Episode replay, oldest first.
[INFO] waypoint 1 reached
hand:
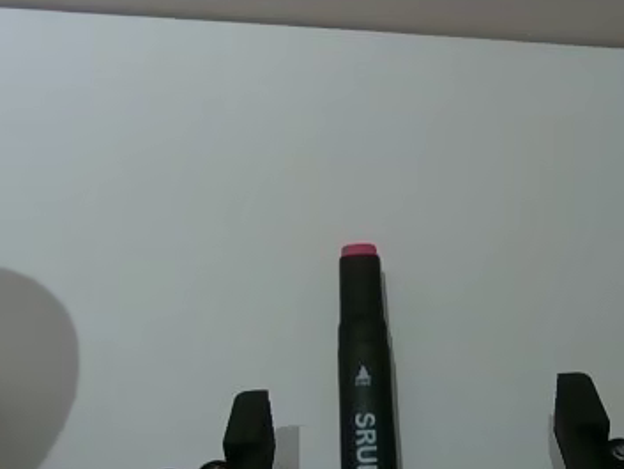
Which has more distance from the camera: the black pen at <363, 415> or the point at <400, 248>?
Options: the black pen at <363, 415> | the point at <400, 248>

the point at <400, 248>

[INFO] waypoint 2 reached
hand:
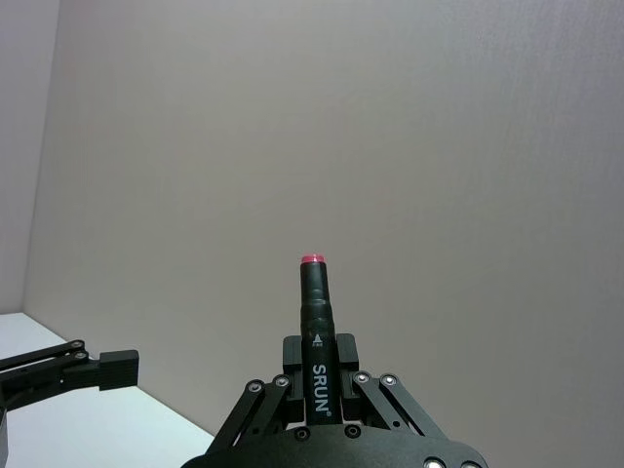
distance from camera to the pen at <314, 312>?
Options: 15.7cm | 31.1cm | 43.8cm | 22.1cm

15.7cm

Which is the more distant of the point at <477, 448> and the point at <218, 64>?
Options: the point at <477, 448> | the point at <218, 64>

the point at <218, 64>

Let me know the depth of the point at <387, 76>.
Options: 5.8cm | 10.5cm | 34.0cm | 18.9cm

34.0cm

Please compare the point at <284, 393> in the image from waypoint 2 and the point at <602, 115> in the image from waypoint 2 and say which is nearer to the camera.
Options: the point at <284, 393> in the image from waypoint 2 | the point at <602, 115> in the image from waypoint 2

the point at <284, 393> in the image from waypoint 2

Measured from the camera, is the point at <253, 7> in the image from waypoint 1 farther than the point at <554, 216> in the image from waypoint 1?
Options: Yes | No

Yes

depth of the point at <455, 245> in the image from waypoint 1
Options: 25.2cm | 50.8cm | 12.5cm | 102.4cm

25.2cm

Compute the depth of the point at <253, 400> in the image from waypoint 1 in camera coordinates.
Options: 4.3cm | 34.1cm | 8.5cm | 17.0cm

17.0cm

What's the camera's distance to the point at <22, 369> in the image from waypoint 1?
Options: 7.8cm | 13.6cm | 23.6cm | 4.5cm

23.6cm

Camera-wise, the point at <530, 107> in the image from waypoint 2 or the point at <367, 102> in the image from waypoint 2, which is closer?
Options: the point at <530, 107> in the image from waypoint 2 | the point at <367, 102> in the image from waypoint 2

the point at <530, 107> in the image from waypoint 2

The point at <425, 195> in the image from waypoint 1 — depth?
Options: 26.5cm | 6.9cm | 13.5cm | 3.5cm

26.5cm

